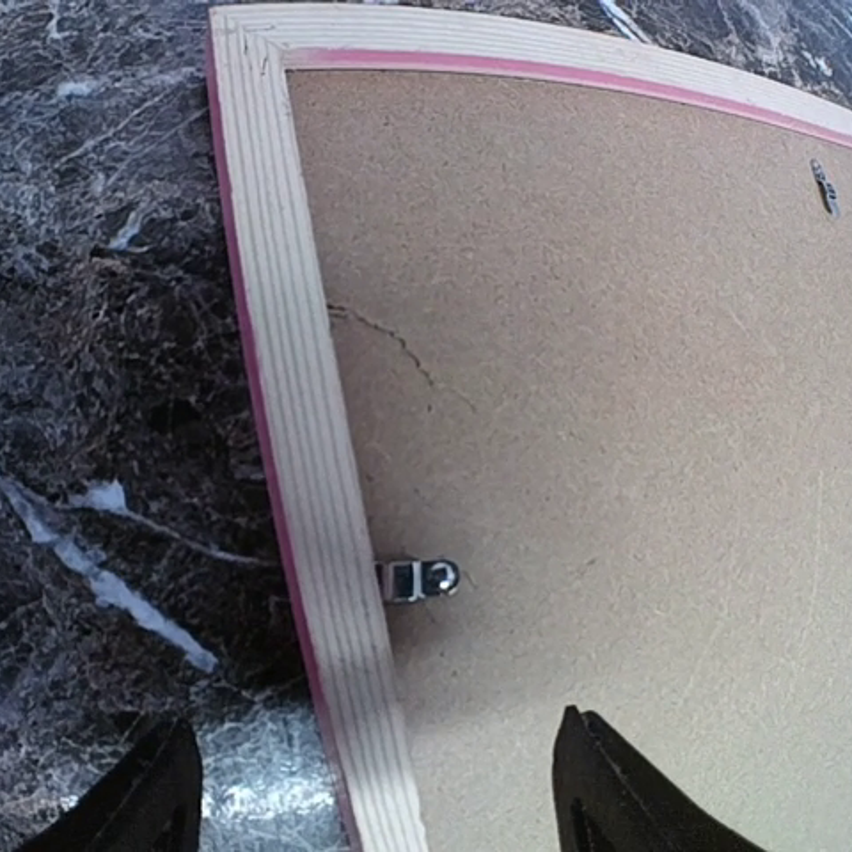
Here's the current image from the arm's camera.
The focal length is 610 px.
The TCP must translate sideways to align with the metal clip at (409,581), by 6 millimeters to the right.
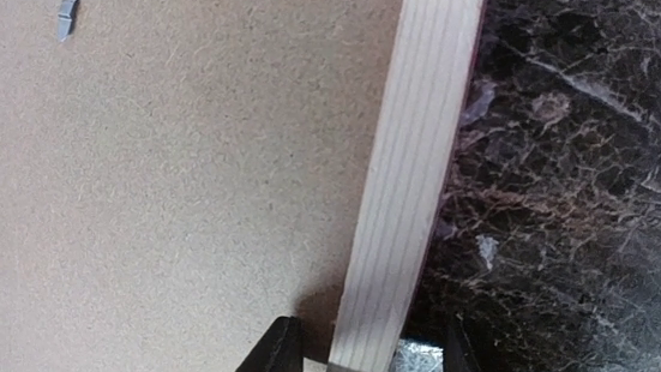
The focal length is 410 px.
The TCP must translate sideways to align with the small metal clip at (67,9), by 109 millimeters to the left.
